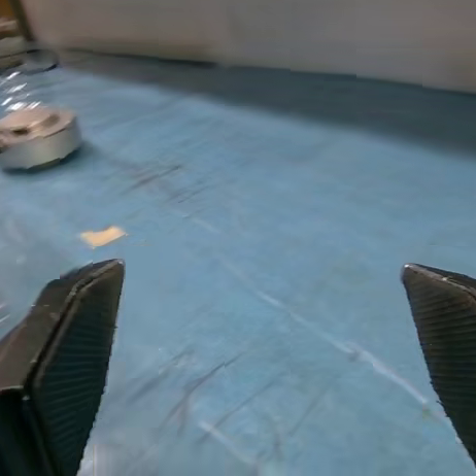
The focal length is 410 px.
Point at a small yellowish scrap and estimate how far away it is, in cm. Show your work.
Position in the image: (104, 235)
Edge pixels: (83, 240), (125, 232)
Apparent size = sqrt((125 - 83)^2 + (240 - 232)^2) = 43 px
Physical size: about 3.2 cm
Depth = focal length * physical size / apparent size = 410 * 3.2 / 43 = 30.5 cm
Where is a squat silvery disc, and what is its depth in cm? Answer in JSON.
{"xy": [35, 138], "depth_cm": 41.7}
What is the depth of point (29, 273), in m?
0.282
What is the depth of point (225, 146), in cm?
44.4
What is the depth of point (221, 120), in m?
0.518
